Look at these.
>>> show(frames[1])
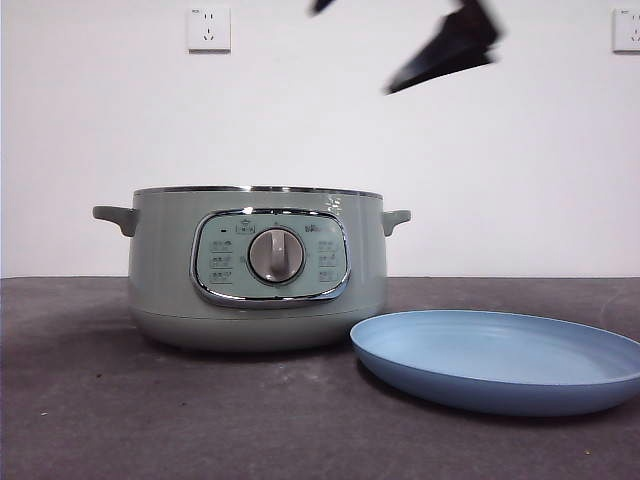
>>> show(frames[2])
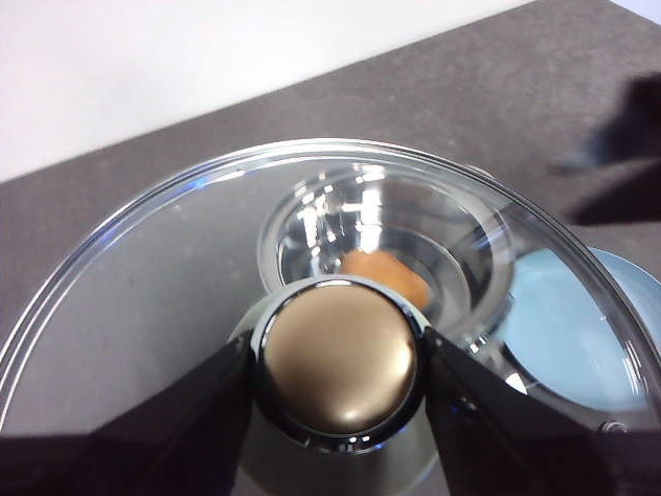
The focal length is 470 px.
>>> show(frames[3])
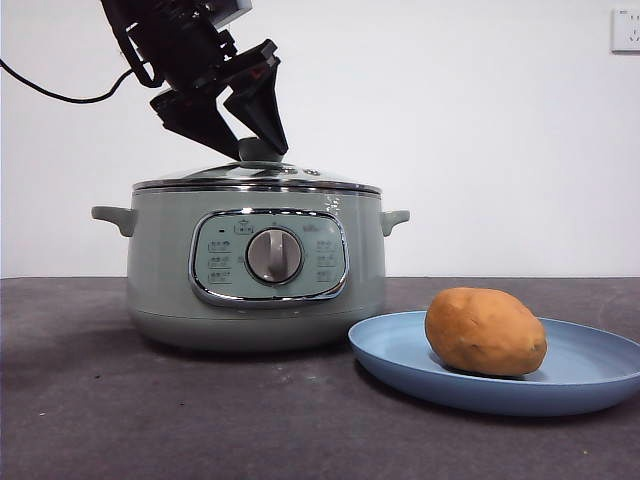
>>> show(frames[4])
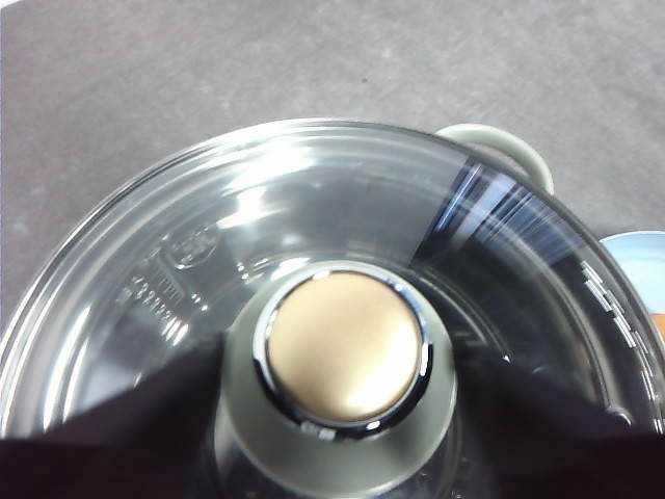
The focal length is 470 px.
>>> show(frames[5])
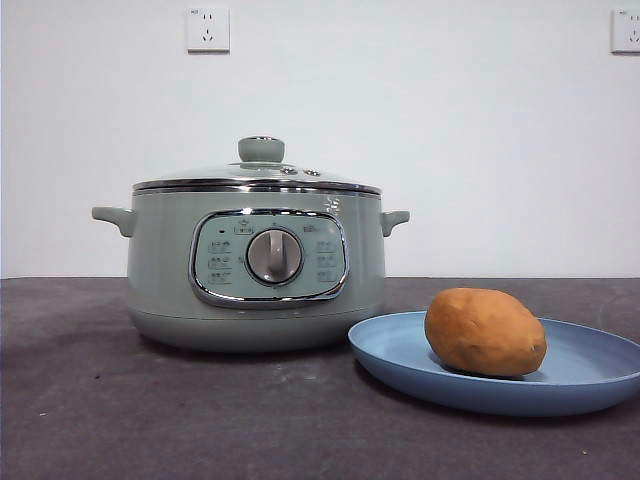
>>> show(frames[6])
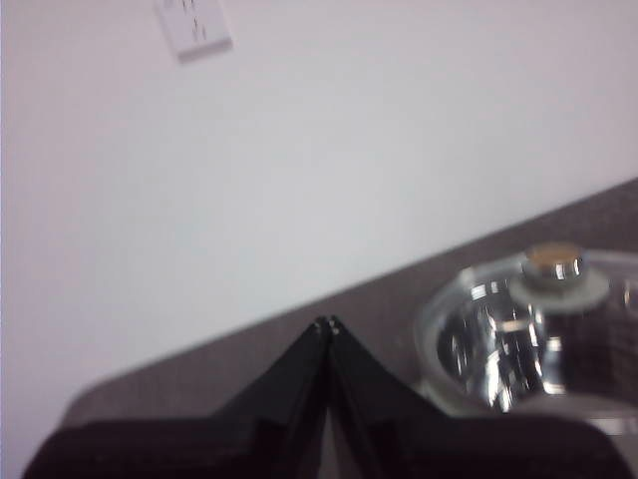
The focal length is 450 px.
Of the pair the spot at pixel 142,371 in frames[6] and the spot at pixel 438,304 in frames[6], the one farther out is the spot at pixel 142,371 in frames[6].
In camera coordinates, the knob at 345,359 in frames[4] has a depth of 12.0 centimeters.
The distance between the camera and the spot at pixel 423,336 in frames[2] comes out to 12.1 centimeters.
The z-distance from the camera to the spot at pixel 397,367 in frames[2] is 10.8 centimeters.
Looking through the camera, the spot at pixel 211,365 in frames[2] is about 10.6 centimeters away.
